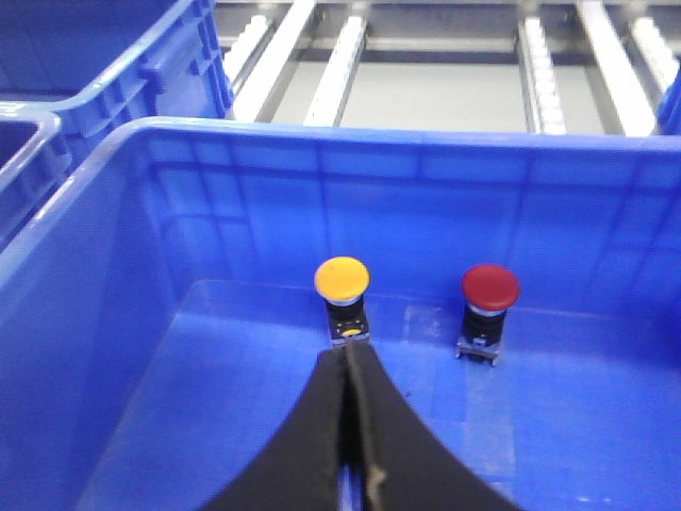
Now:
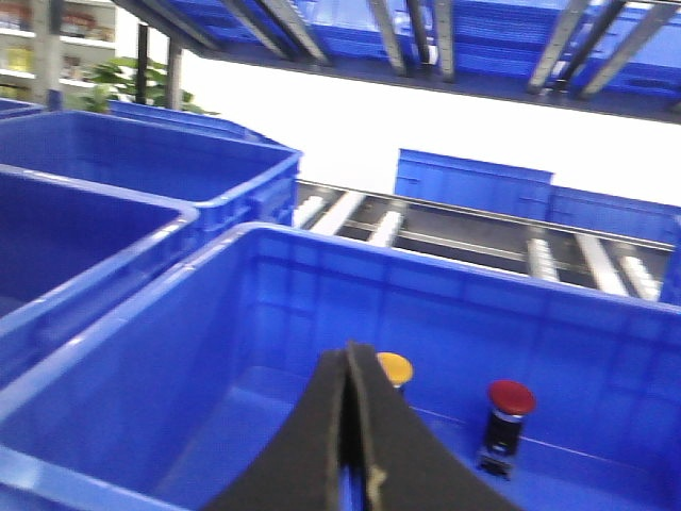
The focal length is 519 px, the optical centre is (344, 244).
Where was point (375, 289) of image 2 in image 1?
[310, 180]
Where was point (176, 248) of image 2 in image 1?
[44, 178]
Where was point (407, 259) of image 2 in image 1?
[341, 139]
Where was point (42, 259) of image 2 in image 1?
out of view
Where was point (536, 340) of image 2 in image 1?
[518, 209]
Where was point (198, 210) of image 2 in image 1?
[63, 115]
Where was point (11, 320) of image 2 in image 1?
out of view
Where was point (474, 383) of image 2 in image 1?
[449, 263]
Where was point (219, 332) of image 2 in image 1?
[132, 271]
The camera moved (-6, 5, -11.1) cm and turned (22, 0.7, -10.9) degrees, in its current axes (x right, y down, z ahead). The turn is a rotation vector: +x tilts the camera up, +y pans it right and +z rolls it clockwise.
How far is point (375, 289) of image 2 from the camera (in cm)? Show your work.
In image 1: (310, 180)
Lens distortion: small
Without the rotation = (310, 180) rotated by (-22, -0.7, 10.9) degrees = (296, 375)
Shift in y = 375 − 289 = 86 px
Pixels from centre = 375 − 244 = 131 px
Depth = (focal length × move down − pixels from centre × move ahead) / shift = (519 × 5 − 131 × (-11.1)) / 86 = (2595 − (-1454.1)) / 86 = 4049.1 / 86 = 47.1 cm
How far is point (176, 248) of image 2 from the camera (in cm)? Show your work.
In image 1: (44, 178)
Lens distortion: small
Without the rotation = (44, 178) rotated by (-22, -0.7, 10.9) degrees = (33, 321)
Shift in x = 33 − 176 = -143 px
Pixels from centre = 33 − 344 = -311 px
Depth = (focal length × move right − pixels from centre × move ahead) / shift = (519 × (-6) − (-311) × (-11.1)) / (-143) = (-3114 − 3452.1) / (-143) = -6566.1 / (-143) = 45.9 cm
